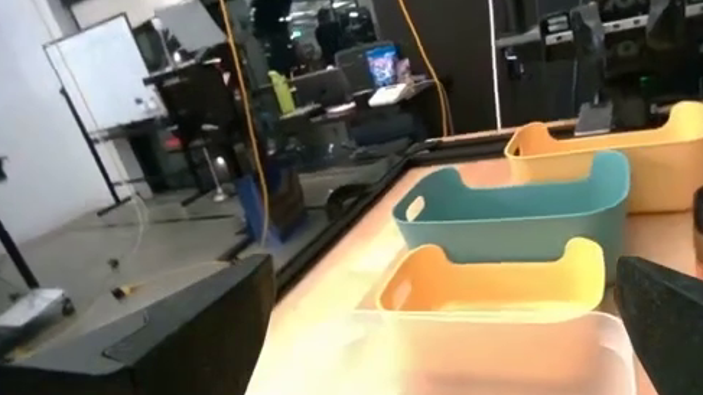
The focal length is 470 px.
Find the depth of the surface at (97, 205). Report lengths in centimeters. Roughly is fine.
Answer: 476
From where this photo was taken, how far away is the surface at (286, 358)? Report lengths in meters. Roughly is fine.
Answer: 0.42
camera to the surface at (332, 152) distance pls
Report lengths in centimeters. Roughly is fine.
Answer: 373
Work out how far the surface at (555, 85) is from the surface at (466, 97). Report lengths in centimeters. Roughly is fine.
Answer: 143
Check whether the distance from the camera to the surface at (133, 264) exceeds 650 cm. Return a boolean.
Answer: false
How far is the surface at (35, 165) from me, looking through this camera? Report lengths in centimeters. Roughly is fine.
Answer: 436
